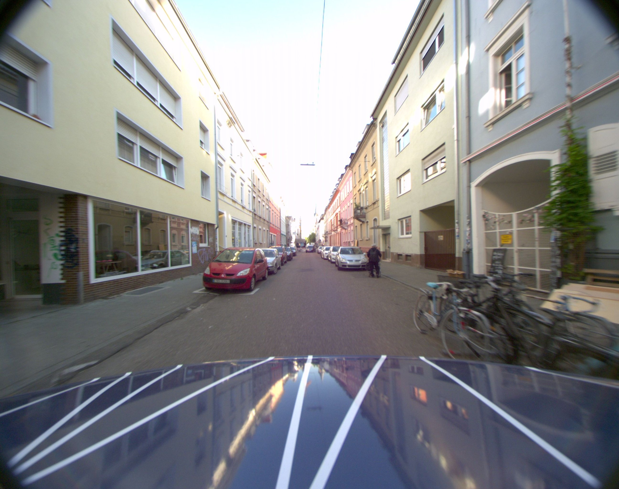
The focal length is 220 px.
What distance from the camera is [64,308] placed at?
5.44 m

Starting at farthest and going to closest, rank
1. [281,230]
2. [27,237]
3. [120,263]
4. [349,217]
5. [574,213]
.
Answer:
[281,230] > [349,217] > [120,263] > [27,237] > [574,213]

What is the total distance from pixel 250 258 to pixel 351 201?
76.2ft

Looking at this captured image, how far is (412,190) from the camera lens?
12488 mm

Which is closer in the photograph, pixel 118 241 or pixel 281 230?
pixel 118 241

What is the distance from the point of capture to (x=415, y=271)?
1172 centimetres

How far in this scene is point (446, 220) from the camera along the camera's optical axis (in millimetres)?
11726

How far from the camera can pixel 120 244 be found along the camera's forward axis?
463 inches

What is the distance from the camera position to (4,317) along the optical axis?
16.7 ft

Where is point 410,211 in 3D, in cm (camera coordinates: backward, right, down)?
(-1271, 584, -208)

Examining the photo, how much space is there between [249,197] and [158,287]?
15.8 meters

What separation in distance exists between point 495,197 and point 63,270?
1321 cm

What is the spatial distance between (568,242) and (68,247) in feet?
38.3

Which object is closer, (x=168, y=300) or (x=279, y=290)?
(x=168, y=300)

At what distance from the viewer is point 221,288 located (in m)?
6.90

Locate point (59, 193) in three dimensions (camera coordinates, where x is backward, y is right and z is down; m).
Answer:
(-4.97, -5.76, -1.23)

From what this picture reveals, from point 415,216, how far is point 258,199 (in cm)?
1879

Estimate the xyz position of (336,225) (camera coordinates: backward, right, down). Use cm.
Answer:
(-4735, 553, -475)

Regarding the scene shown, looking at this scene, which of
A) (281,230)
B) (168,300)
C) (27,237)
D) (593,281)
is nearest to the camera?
(593,281)

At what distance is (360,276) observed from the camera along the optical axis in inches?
445

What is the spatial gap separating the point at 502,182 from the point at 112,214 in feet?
51.4

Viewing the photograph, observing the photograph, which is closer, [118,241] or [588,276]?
[588,276]

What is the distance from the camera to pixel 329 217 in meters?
60.1
